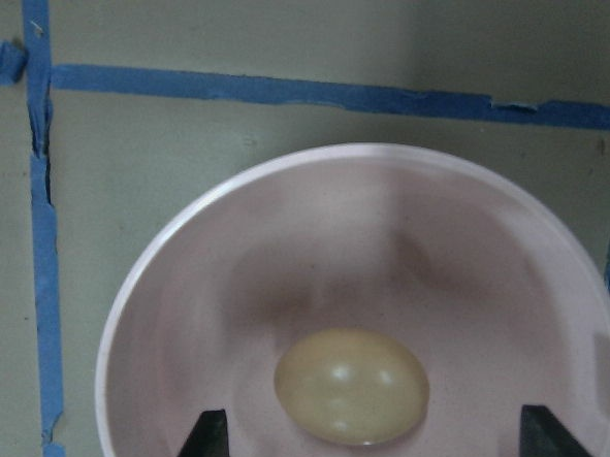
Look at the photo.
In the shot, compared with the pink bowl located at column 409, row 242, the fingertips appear lower.
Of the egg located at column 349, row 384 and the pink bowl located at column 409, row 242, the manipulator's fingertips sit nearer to the egg.
